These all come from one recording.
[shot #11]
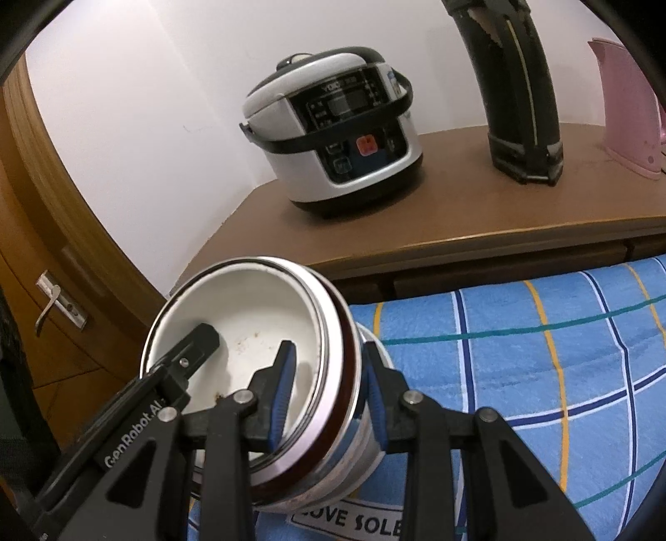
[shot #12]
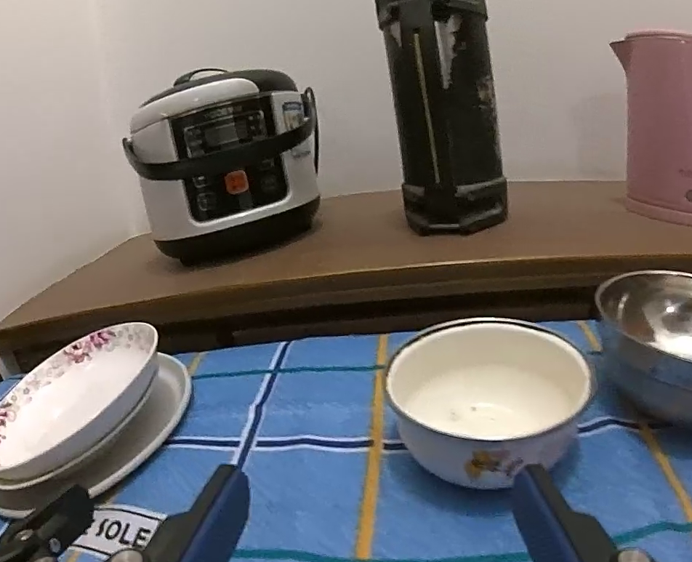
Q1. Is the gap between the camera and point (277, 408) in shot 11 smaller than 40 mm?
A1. nope

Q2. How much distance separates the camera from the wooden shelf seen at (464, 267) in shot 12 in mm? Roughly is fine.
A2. around 353 mm

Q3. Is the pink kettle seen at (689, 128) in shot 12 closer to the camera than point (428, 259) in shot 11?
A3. nope

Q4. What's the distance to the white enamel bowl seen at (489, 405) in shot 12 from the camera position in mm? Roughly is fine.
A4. around 249 mm

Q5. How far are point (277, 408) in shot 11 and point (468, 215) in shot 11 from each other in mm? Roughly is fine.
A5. around 247 mm

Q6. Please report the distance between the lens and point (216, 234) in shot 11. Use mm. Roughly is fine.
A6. around 510 mm

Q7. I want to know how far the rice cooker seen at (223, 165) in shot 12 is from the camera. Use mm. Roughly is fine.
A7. around 433 mm

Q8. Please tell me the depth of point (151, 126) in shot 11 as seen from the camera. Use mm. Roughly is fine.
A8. around 357 mm

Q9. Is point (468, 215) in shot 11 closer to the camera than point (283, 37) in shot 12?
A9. yep

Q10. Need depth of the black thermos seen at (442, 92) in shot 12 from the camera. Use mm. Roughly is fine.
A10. around 377 mm

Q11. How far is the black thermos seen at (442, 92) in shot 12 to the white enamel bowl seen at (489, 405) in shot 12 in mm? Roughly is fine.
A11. around 279 mm

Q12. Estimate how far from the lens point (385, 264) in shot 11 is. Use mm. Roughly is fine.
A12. around 252 mm

